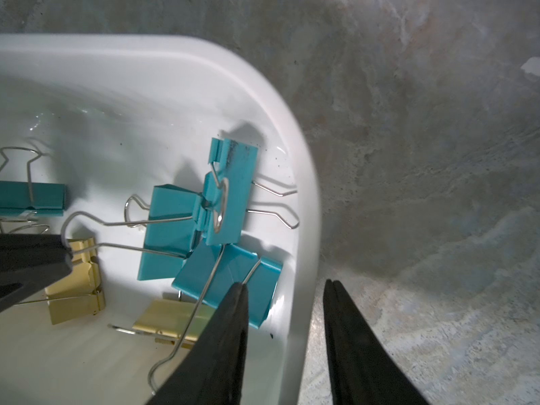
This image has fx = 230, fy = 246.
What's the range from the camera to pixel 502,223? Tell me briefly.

The camera sees pixel 502,223 at a depth of 10.6 cm.

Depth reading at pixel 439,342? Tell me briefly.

Pixel 439,342 has a depth from the camera of 11.6 cm.

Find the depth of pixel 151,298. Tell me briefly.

Looking through the camera, pixel 151,298 is about 16.7 cm away.

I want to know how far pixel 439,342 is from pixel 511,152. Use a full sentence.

The segment joining pixel 439,342 and pixel 511,152 has a length of 9.5 cm.

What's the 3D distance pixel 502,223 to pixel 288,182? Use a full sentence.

A straight line from pixel 502,223 to pixel 288,182 would be 10.9 cm long.

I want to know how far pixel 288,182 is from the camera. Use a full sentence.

Seen from the camera, pixel 288,182 lies at a depth of 14.3 cm.

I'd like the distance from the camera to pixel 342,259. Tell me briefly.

The range from the camera to pixel 342,259 is 12.7 cm.

